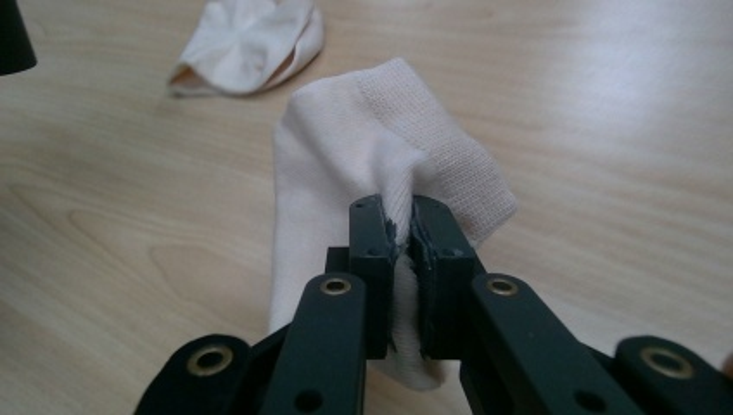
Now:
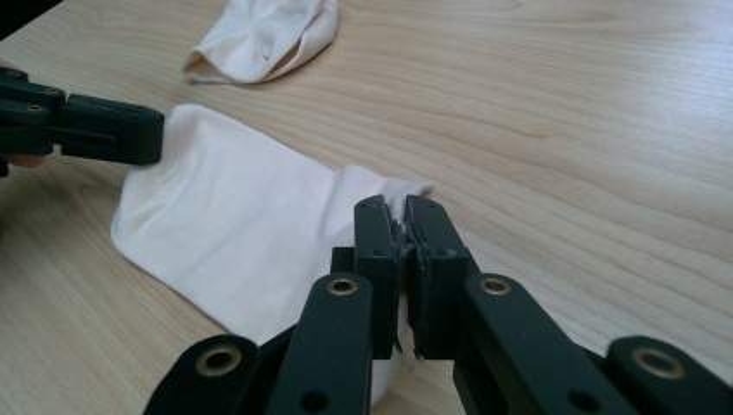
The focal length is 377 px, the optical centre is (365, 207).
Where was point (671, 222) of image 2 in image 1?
[662, 190]
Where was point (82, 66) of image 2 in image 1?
[36, 84]
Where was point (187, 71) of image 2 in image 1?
[172, 85]
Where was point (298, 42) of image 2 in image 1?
[292, 51]
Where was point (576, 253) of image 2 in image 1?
[593, 225]
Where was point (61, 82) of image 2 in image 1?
[13, 103]
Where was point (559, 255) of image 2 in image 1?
[579, 228]
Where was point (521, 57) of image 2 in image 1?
[505, 59]
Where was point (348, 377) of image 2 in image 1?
on the gripper
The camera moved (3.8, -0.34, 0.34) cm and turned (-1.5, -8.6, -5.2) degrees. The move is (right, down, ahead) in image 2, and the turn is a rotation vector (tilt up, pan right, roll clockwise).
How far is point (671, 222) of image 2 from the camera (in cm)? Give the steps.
Same point in image 1: (662, 190)
Lens distortion: small
Corrected for the turn = (662, 190) rotated by (1.5, 8.6, 5.2) degrees = (768, 211)
Disparity in x = 768 - 671 = 97 px
Pixels from centre = 768 - 365 = 403 px
Depth = (focal length × move right - pixels from centre × move ahead) / disparity = (377 × 3.8 - 403 × 0.34) / 97 = (1432.6 - 137.02) / 97 = 1295.58 / 97 = 13.4 cm
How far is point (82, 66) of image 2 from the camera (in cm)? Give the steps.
Same point in image 1: (36, 84)
Lens distortion: small
Corrected for the turn = (36, 84) rotated by (1.5, 8.6, 5.2) degrees = (133, 62)
Disparity in x = 133 - 82 = 51 px
Pixels from centre = 133 - 365 = -232 px
Depth = (focal length × move right - pixels from centre × move ahead) / disparity = (377 × 3.8 - (-232) × 0.34) / 51 = (1432.6 - (-78.88)) / 51 = 1511.48 / 51 = 29.6 cm
